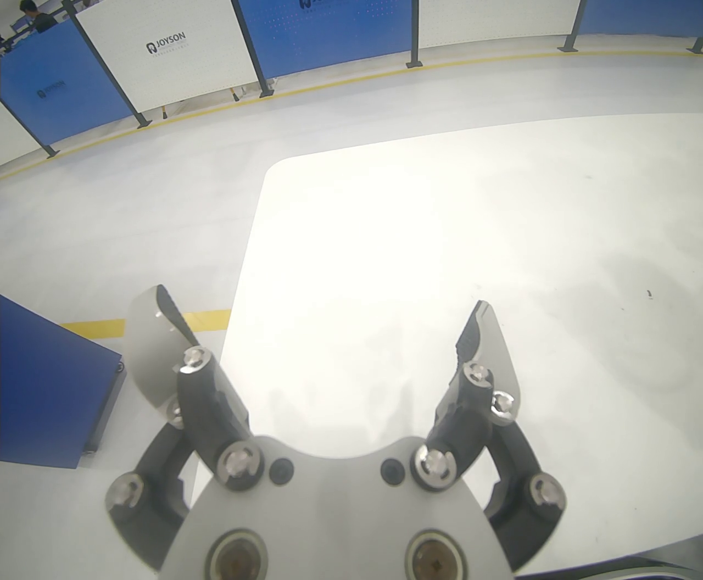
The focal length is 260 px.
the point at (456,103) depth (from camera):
1.9 m.
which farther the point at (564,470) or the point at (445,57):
The point at (445,57).
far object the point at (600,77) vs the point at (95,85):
The point at (95,85).
